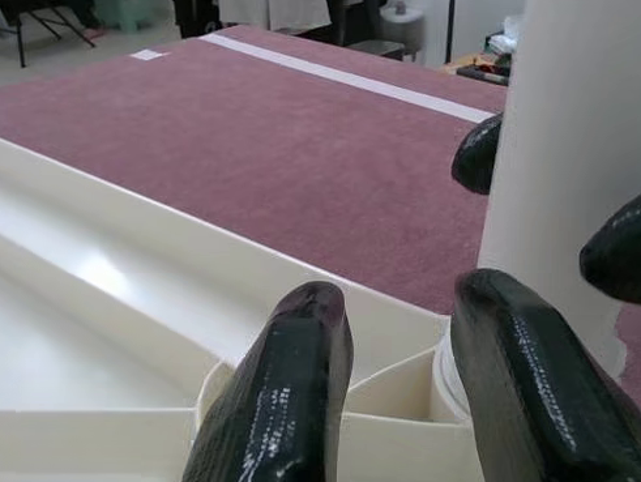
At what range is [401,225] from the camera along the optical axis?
29.7 cm

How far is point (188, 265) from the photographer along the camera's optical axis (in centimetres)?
26.6

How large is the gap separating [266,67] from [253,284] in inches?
14.30

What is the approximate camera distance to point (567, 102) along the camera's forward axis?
0.12 metres

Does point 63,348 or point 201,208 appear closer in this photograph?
point 63,348

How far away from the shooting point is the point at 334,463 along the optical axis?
67 millimetres

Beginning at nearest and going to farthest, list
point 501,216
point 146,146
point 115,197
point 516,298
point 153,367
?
1. point 516,298
2. point 501,216
3. point 153,367
4. point 115,197
5. point 146,146

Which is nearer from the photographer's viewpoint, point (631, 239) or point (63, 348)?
point (631, 239)

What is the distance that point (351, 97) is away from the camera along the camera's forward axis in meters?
0.47

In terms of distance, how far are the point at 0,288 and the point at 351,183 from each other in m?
0.20

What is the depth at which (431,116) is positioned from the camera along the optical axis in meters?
0.42

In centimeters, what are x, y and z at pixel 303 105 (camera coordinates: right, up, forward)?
(-1.4, 11.6, 45.8)

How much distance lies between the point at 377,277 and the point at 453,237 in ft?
0.17

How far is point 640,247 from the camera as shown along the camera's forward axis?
105 mm

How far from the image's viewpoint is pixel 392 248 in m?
0.28

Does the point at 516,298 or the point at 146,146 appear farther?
the point at 146,146

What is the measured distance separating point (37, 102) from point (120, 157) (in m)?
0.18

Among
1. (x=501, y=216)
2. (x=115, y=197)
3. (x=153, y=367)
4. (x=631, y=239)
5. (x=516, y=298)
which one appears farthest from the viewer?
(x=115, y=197)

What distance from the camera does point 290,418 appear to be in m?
0.06

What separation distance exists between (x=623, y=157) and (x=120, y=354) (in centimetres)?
19.5

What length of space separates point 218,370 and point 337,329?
4.62 inches

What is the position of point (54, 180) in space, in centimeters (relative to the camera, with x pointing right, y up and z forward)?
(-15.7, 3.6, 32.6)

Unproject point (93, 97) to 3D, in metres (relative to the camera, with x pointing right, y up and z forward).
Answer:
(-0.211, 0.134, 0.514)
